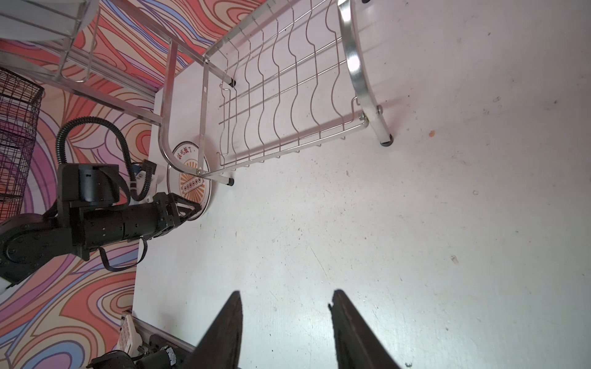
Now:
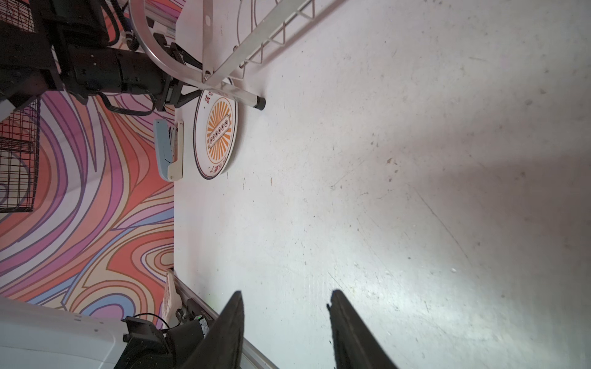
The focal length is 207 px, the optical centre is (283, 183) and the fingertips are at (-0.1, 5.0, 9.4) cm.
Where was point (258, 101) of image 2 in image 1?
[229, 180]
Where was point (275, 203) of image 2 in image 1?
[238, 249]
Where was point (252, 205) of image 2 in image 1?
[221, 249]
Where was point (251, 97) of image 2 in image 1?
[224, 179]
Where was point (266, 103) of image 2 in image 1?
[234, 182]
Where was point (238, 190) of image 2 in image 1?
[210, 238]
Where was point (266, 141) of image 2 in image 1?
[233, 207]
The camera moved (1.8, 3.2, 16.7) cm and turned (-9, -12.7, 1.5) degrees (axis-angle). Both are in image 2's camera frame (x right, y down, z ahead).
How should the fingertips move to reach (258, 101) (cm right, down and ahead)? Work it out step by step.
Same point in image 1: (229, 180)
Lens distortion: small, but non-square pixels can throw off triangulation
Depth ≈ 28.0 cm
Right of the camera ≈ -3.4 cm
Down from the camera ≈ -10.5 cm
Offset = (right, down, depth) − fingertips = (-3.4, -10.5, 28.0) − (-0.1, 5.0, 9.4) = (-3.3, -15.5, 18.6) cm
Would the fingertips close on that exact spot? no
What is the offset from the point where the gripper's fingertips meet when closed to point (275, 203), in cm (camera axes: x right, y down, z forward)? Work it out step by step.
Same point in image 1: (238, 249)
Lens distortion: small
Corrected for the turn = (238, 249) rotated by (9, 12.7, -1.5) degrees = (287, 214)
Shift in x = 287 − 275 = 12 px
Pixels from centre = 287 − 283 = 4 px
Depth = (focal length × move right − pixels from centre × move ahead) / shift = (207 × 1.8 − 4 × 16.7) / 12 = (372.6 − 66.8) / 12 = 305.8 / 12 = 25.5 cm
Right of the camera ≈ -1.0 cm
Down from the camera ≈ 2.3 cm
Offset = (right, down, depth) − fingertips = (-1.0, 2.3, 25.5) − (-0.1, 5.0, 9.4) = (-0.9, -2.7, 16.1) cm
Would the fingertips close on that exact spot? no
